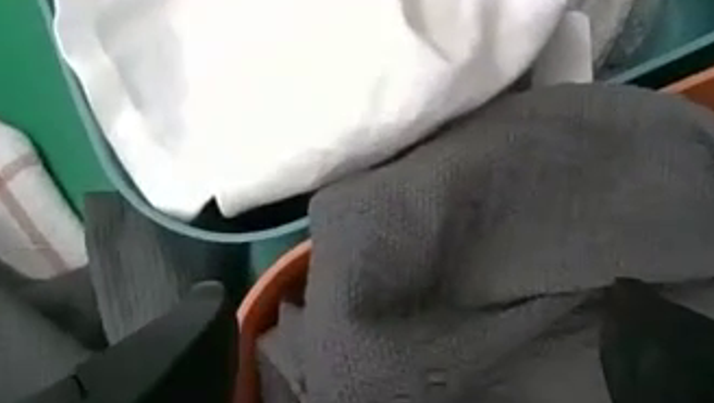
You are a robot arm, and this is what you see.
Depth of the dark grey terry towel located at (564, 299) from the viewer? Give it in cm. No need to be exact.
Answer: 19 centimeters
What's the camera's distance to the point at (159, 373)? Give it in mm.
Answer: 74 millimeters
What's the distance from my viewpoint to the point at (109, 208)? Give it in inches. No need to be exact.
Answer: 12 inches
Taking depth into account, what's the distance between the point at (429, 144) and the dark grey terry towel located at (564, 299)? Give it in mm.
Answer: 58 millimeters
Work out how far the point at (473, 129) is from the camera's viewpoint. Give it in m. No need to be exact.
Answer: 0.21 meters
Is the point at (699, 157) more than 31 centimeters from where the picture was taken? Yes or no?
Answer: no
